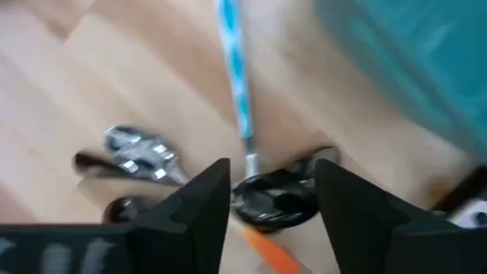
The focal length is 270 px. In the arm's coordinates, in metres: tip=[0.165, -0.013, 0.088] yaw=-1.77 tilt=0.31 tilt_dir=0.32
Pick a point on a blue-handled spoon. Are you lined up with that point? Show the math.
Blue-handled spoon: pixel (233, 64)
Going straight down, the gripper lands at: (282, 137)
Gap right in the image ≈ -0.035 m
Gap up in the image ≈ 0.053 m
Image right, in the arm's axes = (cos(yaw), sin(yaw)) = (cos(-1.77), sin(-1.77)) = (-0.198, -0.980)
Image up, in the arm's axes = (-sin(yaw), cos(yaw)) = (0.980, -0.198)
Move = gap right × image right + gap up × image up = -0.035 × (-0.198, -0.980) + 0.053 × (0.980, -0.198) = (0.059, 0.024) m
Target = tip + move = (0.165, -0.013) + (0.059, 0.024) = (0.224, 0.011) m
Length of the move = √(0.059² + 0.024²) = 0.064 m
Lined up (within 0.02 m)? 0.064 ≥ 0.02, so no
